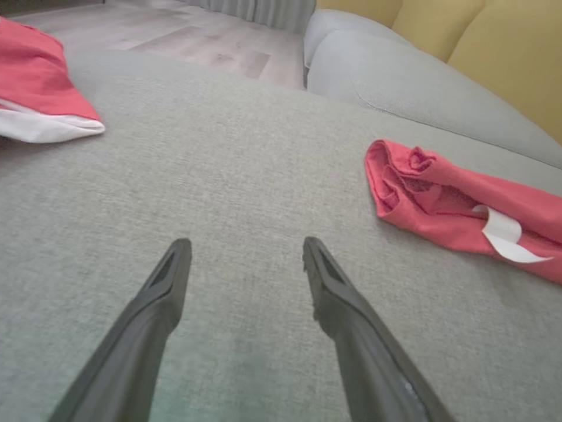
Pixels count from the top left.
Can you estimate how far the surface at (426, 170) is from the surface at (373, 40), in inches? Tell me briefly.
Answer: Roughly 46.8 inches in a straight line.
Tell me how far into the scene the surface at (373, 40) sits, measured from the camera. (Unit: inches) Tell me briefly.
Answer: Around 45.9 inches.
Depth estimate for the surface at (123, 242), please. (Unit: inches) Answer in a sentence.
Answer: That's 5.3 inches.
The surface at (302, 158) from the surface at (327, 233), distance, in inches? Tell me briefly.
Answer: Just about 3.1 inches.
Tell me the distance between the camera and the surface at (302, 158). (Unit: inches) Tell me briefly.
Answer: Approximately 9.1 inches.
Give an estimate of the distance between the surface at (353, 172) and the surface at (40, 103). (Unit: inches) Tell me briefly.
Answer: Close to 9.0 inches.
